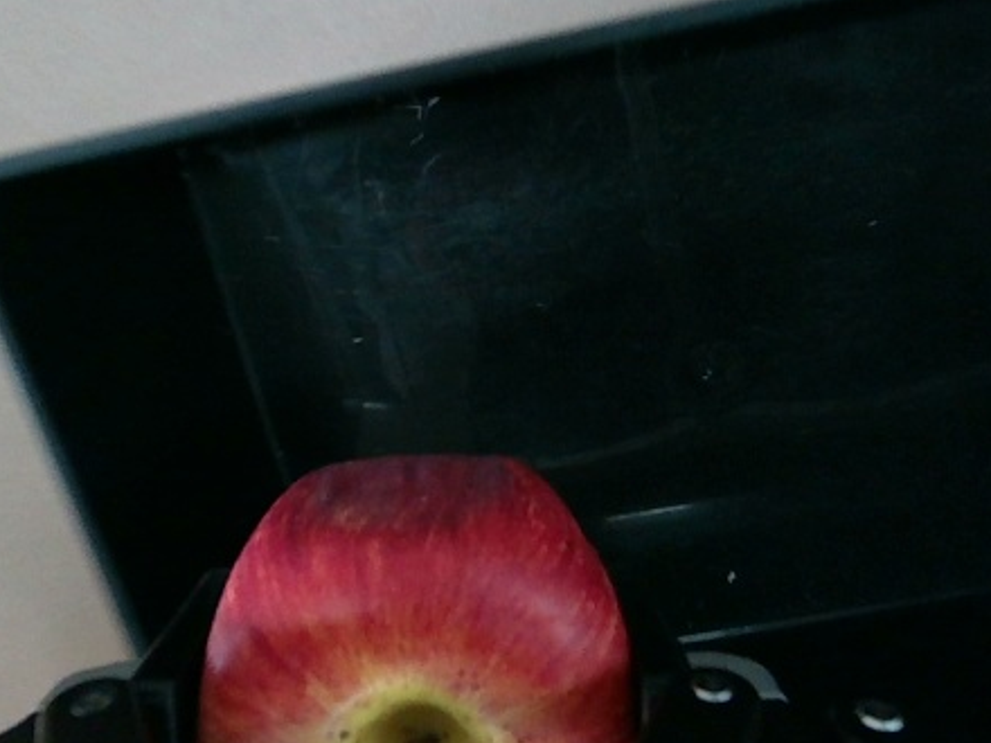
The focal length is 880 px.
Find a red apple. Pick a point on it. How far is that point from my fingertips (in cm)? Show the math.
Where the fingertips would meet: at (429, 603), depth ~ 16.4 cm
Red apple: at (411, 615), depth ~ 12.8 cm
Ahead = object depth - fingertip depth = 12.8 - 16.4 = -3.6 cm
Right of the fingertips ~ 0.0 cm
Down from the fingertips ~ -1.2 cm
Distance = sqrt(ahead**2 + right**2 + down**2) = sqrt((-3.6)**2 + 0.0**2 + (-1.2)**2) = 3.8 cm
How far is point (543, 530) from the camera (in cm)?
14.3
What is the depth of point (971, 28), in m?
0.256
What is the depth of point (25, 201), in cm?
19.0
